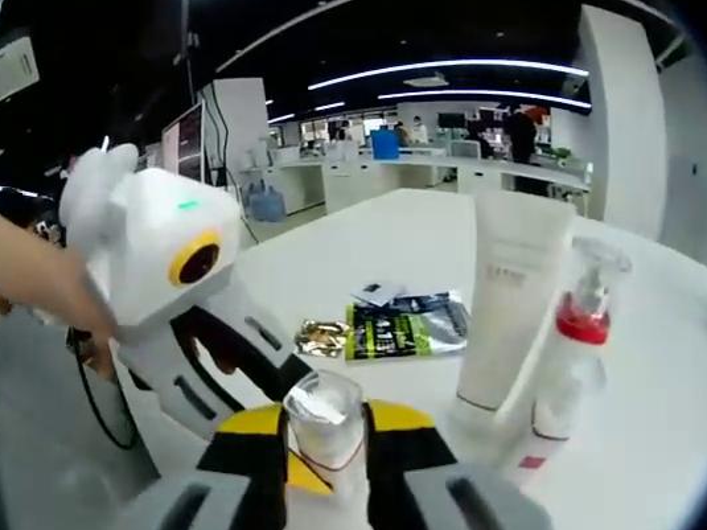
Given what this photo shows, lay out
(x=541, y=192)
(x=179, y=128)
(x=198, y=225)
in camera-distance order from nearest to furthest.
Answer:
(x=198, y=225), (x=179, y=128), (x=541, y=192)

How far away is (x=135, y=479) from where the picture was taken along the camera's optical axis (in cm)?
12.9

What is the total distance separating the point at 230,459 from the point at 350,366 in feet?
0.741

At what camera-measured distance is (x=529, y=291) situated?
13.6cm

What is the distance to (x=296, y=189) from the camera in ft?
11.750

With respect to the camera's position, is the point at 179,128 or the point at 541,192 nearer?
the point at 179,128

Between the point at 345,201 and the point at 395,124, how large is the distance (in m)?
3.037

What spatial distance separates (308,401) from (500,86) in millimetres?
5693

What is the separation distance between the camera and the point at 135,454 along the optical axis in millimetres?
154

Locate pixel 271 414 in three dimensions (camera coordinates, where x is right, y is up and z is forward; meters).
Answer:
(-0.031, -0.058, 0.093)

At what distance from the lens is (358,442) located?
108 mm

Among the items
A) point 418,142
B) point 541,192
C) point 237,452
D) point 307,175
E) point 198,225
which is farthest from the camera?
point 418,142

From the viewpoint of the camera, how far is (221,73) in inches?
131.33

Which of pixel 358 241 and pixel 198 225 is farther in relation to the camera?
pixel 358 241

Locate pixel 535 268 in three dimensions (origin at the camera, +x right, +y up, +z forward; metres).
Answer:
(0.102, -0.001, 0.130)

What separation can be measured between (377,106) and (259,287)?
5.493 m

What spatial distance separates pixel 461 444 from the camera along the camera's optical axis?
177 millimetres

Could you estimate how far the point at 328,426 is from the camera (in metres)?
0.096

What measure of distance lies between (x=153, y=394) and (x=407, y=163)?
257.0cm

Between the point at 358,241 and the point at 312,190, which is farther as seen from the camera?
the point at 312,190

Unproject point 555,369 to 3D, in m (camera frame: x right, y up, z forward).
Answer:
(0.117, -0.056, 0.118)

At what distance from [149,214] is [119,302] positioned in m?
0.037

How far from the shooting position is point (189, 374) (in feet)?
0.360
